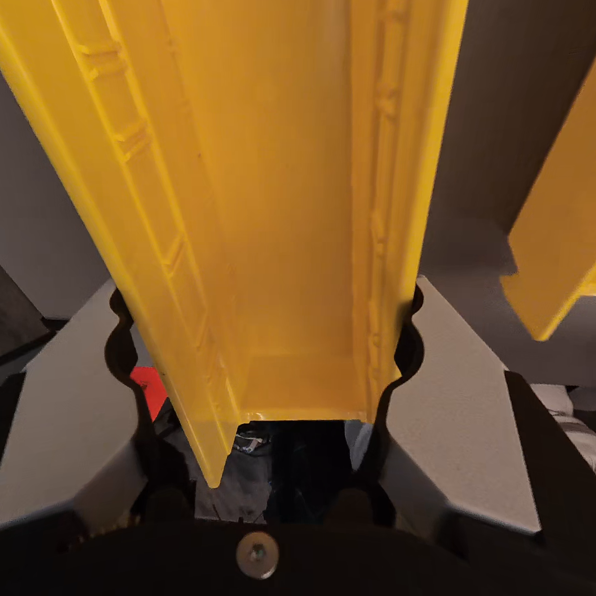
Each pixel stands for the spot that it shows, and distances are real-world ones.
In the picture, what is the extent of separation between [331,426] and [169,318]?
2.121ft

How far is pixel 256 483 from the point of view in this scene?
116.69 inches

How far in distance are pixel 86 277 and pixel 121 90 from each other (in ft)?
0.99

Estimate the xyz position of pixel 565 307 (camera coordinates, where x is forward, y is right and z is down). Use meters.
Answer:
(0.219, 0.149, 0.006)

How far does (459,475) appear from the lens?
0.216 ft

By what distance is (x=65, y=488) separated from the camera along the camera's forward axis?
0.192ft

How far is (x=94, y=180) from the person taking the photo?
10.0 centimetres

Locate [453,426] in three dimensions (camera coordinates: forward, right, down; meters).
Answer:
(0.075, 0.030, 0.026)

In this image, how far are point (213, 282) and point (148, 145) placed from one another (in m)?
0.08

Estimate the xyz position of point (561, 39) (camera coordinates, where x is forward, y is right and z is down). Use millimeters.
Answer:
(211, 141, -140)

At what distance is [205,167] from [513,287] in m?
0.23

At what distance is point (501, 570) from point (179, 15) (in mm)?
194

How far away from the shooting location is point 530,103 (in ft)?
0.77

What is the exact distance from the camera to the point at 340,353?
0.27 metres

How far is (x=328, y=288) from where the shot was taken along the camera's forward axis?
0.793ft

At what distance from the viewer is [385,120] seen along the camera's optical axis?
4.82 inches

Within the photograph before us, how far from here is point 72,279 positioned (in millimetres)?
363

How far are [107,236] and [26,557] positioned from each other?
0.266 feet
